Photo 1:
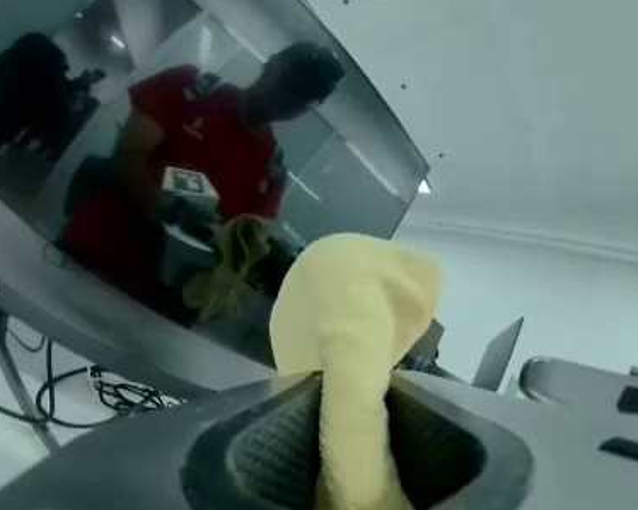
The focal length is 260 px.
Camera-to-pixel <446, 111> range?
2.46 meters, roughly.

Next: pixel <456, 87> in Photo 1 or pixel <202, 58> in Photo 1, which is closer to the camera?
Pixel <202, 58> in Photo 1 is closer to the camera.

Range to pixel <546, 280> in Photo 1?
I'd say 2.30 meters.

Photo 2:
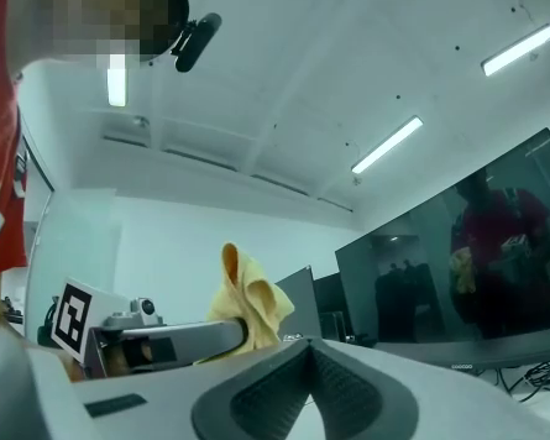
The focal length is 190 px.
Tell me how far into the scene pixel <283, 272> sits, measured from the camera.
Its depth is about 2.72 meters.

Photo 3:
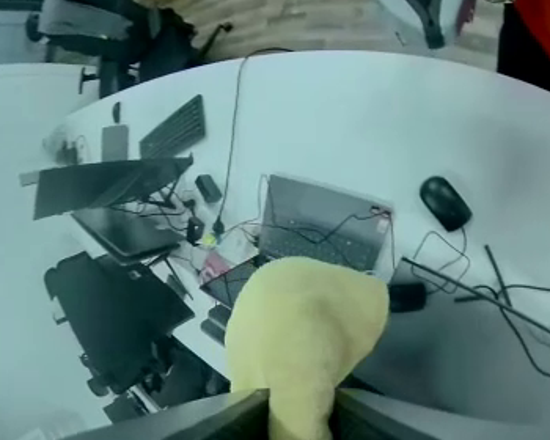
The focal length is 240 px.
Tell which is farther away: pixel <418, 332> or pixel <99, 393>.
Pixel <99, 393> is the farther one.

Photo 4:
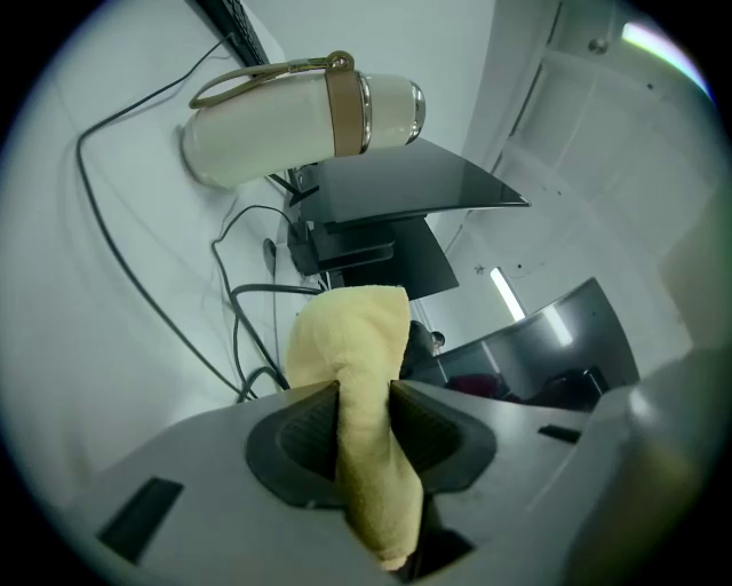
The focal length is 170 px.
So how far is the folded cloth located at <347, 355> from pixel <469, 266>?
About 3.82 meters.

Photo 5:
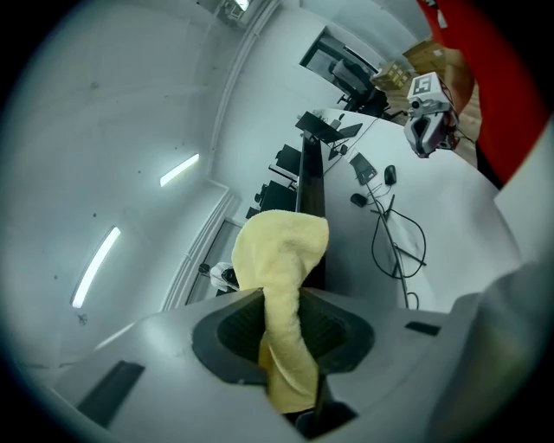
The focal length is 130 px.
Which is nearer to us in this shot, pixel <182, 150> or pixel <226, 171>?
It looks like pixel <182, 150> is nearer.

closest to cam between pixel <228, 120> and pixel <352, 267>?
That would be pixel <352, 267>.

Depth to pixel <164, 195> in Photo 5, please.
Pixel <164, 195> in Photo 5 sits about 2.47 meters away.

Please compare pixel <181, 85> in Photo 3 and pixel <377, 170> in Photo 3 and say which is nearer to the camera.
It looks like pixel <377, 170> in Photo 3 is nearer.

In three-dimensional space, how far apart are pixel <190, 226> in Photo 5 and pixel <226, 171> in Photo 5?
Somewhere around 1.93 meters.

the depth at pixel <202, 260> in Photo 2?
2.36 meters.

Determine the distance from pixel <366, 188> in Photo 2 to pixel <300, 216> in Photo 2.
Approximately 1.68 meters.

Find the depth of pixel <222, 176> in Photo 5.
3.84 meters or so.

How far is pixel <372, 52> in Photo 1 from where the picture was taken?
2.29 meters, roughly.

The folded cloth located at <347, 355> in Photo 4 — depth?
I'd say 0.10 meters.

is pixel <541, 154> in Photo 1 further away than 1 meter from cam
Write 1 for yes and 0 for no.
1

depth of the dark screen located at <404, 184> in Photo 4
Roughly 0.24 meters from the viewpoint.

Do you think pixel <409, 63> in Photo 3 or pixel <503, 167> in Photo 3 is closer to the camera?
Pixel <503, 167> in Photo 3 sits closer.

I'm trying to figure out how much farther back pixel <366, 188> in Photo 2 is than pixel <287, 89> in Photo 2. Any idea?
That's about 1.69 meters.

